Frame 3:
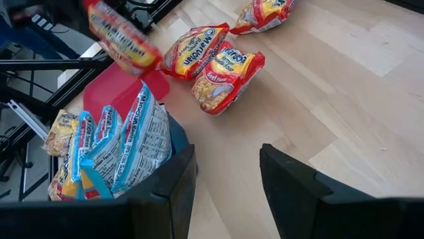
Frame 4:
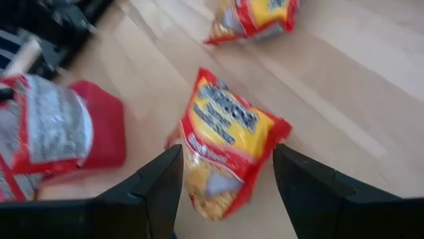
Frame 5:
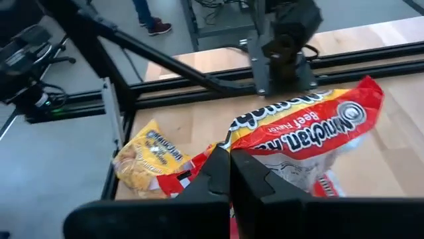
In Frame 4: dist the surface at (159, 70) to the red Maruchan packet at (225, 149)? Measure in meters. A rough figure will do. about 0.19 m
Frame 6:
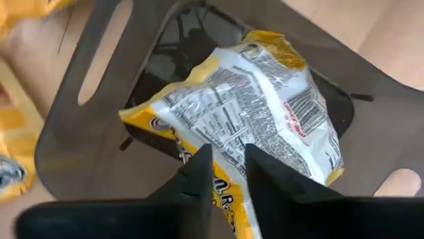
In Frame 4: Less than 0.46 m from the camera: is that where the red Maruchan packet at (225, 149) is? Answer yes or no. yes
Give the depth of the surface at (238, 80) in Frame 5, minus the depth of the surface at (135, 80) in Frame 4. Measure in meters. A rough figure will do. 0.17 m
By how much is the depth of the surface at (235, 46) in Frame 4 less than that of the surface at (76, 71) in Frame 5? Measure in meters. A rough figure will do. 1.93 m
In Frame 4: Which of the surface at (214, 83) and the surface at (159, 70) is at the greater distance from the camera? the surface at (159, 70)
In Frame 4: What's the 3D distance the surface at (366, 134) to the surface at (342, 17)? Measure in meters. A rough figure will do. about 0.13 m
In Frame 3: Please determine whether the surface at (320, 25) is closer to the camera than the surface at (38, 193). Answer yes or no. yes
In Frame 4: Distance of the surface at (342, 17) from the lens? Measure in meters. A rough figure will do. about 0.23 m
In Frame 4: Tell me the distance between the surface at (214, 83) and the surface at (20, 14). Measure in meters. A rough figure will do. about 0.36 m
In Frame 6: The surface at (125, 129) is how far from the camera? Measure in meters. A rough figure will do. about 0.18 m
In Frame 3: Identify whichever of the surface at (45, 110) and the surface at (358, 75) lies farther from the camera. the surface at (45, 110)
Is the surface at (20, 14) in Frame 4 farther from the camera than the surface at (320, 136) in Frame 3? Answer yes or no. yes
